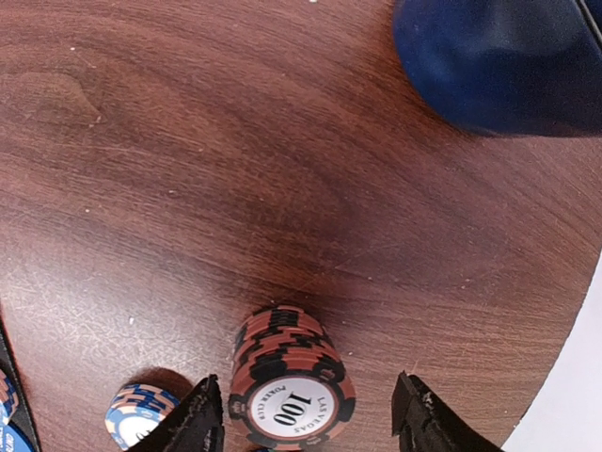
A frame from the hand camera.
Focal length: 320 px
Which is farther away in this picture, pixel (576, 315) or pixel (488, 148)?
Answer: Pixel (576, 315).
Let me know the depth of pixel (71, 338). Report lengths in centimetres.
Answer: Around 11.5cm.
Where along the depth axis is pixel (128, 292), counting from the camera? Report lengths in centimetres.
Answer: Around 11.5cm.
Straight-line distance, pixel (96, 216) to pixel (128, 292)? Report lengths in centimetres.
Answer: Around 3.4cm.
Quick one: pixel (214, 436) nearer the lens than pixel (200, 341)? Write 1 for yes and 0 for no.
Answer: 1
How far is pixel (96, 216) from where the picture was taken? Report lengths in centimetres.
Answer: Around 10.9cm.
